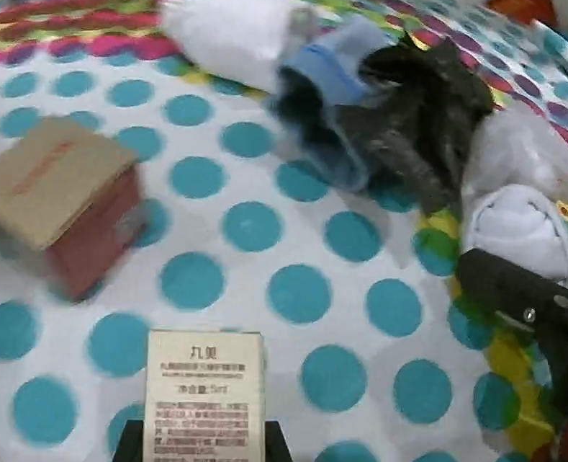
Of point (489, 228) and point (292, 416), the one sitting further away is point (489, 228).
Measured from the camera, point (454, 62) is 8.4 inches away.
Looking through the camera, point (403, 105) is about 6.8 inches away.
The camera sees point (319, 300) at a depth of 6.4 inches.
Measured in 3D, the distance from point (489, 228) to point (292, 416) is 4.0 inches.
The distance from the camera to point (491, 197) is 6.3 inches.
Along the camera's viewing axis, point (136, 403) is 5.1 inches out.
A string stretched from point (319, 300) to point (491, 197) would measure 3.2 inches.
